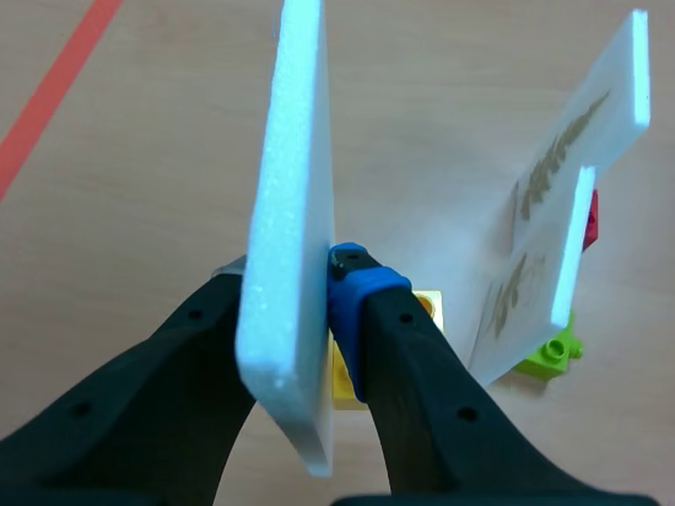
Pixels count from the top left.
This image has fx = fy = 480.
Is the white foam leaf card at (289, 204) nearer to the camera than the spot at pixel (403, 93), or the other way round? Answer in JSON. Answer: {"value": "white foam leaf card at (289, 204)"}
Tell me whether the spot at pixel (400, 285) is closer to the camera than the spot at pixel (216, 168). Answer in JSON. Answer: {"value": true}
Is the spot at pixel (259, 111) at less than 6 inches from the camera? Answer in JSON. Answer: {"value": false}
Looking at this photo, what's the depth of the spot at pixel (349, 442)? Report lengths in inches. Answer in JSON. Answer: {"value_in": 8.8}
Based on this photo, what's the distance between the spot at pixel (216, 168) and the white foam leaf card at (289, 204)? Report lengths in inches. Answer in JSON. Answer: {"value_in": 9.1}
